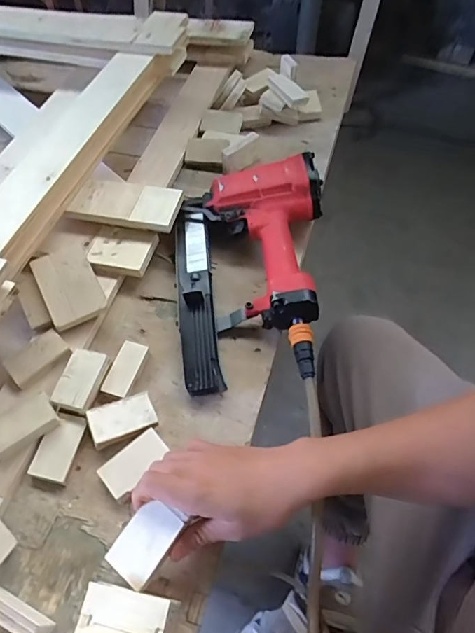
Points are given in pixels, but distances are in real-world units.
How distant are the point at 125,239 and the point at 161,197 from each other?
3.16 inches

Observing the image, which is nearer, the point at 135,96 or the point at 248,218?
the point at 248,218

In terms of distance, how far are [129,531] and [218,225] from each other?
1.334ft

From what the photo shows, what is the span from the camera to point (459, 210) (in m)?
1.623

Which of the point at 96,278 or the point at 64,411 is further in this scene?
the point at 96,278

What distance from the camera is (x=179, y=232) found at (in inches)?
25.57

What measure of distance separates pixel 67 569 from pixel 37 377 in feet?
0.691

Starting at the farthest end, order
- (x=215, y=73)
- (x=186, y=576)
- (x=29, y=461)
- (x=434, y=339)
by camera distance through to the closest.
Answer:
(x=434, y=339)
(x=215, y=73)
(x=29, y=461)
(x=186, y=576)

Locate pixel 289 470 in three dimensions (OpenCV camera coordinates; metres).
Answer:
(0.046, 0.137, 0.393)

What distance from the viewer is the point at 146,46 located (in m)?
0.793

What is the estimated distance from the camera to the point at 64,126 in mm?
697

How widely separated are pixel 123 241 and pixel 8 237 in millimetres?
151

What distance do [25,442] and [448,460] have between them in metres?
0.423

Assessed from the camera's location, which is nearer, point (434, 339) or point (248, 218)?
point (248, 218)

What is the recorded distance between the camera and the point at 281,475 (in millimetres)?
390

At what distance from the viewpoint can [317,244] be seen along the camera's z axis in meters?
1.588

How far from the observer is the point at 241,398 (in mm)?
521

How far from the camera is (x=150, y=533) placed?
0.395 meters

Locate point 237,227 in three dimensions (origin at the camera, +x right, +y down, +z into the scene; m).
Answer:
(-0.001, -0.124, 0.624)

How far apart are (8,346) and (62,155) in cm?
27.8

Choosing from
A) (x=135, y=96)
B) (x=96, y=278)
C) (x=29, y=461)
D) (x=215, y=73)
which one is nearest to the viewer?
(x=29, y=461)

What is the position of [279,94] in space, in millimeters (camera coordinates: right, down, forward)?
(75, -392, 797)

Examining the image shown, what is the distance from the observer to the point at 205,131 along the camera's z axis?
818 mm
